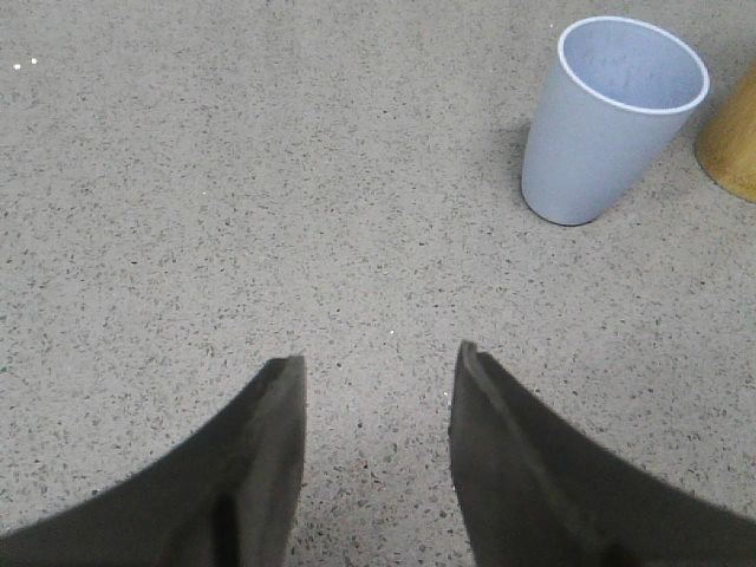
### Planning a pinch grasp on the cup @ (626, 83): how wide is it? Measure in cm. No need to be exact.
7 cm

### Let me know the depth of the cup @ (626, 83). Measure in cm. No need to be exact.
34 cm

